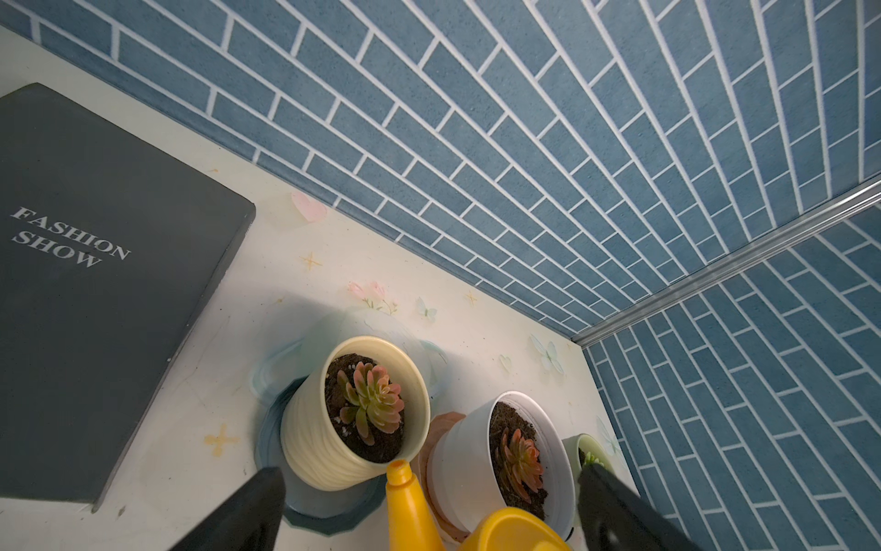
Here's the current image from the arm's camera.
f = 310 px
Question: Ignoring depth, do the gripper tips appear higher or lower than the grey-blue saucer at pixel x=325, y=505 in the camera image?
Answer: higher

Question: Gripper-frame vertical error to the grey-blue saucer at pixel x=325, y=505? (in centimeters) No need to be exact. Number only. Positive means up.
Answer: -20

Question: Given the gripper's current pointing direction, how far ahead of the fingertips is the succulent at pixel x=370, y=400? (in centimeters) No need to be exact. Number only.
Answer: 13

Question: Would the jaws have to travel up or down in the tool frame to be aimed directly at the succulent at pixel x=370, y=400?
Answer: down

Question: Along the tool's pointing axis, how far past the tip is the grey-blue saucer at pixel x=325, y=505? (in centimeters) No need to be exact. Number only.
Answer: 10

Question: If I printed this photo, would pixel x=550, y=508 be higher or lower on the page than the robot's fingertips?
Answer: lower

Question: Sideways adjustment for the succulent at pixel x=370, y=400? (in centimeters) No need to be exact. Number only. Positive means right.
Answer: -5

